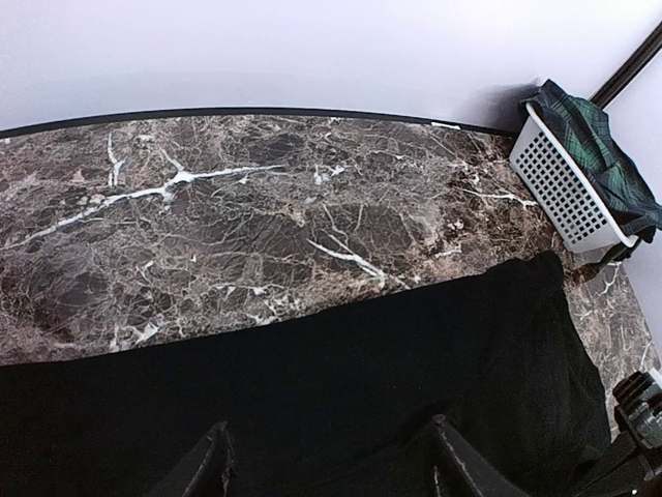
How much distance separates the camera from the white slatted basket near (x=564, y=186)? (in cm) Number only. 42.8
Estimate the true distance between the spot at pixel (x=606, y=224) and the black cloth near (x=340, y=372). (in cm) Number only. 41.7
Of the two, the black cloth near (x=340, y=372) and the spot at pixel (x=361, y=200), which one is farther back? spot at pixel (x=361, y=200)
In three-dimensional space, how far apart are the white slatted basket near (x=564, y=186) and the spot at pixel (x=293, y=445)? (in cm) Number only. 48.2
